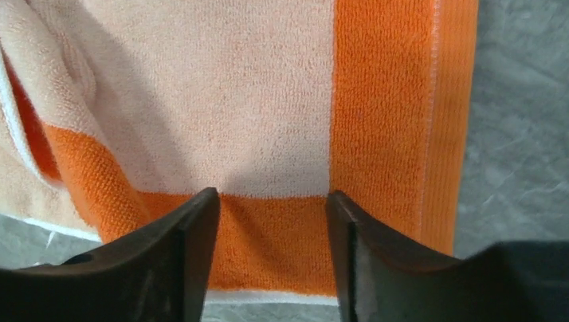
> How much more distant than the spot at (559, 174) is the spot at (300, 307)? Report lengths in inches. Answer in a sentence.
Relative to the camera, the spot at (300, 307) is deeper than the spot at (559, 174) by 1.1in.
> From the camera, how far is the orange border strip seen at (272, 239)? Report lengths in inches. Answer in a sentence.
The range from the camera to the orange border strip seen at (272, 239) is 6.2in.
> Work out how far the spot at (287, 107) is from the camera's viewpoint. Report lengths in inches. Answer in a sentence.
From the lens, the spot at (287, 107) is about 5.8in away.
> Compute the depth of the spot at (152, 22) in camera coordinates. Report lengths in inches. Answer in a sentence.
In camera coordinates, the spot at (152, 22) has a depth of 6.0in.
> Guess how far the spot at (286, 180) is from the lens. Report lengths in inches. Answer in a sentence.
The spot at (286, 180) has a depth from the camera of 6.0in.
